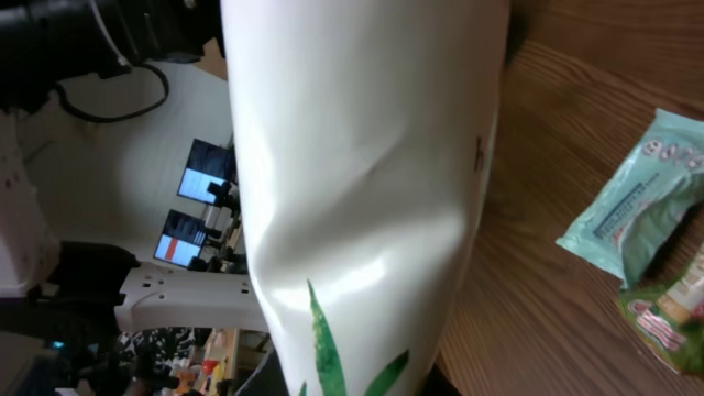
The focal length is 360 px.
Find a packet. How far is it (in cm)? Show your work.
Location: (617, 234)
Edge pixels: (616, 172), (679, 220)
Apparent span = √((679 - 616)² + (220 - 172)²) = 79 px
Actual span ≈ 5.7 cm
Depth = focal length × actual span / apparent span = 360 × 5.7 / 79 = 26.0 cm
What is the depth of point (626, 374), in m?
0.26
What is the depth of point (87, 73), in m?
0.23
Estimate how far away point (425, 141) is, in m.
0.07
